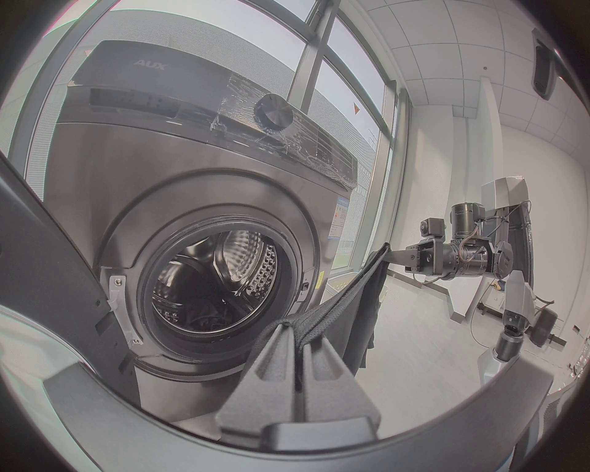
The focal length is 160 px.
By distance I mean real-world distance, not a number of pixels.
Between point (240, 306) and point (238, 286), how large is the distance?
102mm

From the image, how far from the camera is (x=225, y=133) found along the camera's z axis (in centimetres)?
17.6

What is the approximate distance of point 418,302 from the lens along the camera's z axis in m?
1.437

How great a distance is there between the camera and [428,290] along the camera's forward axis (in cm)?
189.3

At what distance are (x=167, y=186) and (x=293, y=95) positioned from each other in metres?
1.098

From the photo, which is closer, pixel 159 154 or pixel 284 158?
pixel 159 154

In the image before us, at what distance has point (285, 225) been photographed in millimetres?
311

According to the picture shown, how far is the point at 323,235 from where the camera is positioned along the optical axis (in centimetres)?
38.4

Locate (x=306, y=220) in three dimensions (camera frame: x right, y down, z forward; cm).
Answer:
(2.6, -3.2, 33.6)

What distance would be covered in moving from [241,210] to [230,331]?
0.324 metres

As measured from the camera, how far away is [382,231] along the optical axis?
2054 mm

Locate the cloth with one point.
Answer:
[344,307]

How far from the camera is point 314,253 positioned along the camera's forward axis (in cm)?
39.3

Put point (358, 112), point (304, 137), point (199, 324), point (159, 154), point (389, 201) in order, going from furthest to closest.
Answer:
point (389, 201), point (358, 112), point (199, 324), point (304, 137), point (159, 154)

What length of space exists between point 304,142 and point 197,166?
183 millimetres

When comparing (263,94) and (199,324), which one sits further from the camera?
(199,324)

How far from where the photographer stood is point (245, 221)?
24.4cm

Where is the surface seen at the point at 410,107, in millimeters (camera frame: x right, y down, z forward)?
(1917, -2111, 1806)
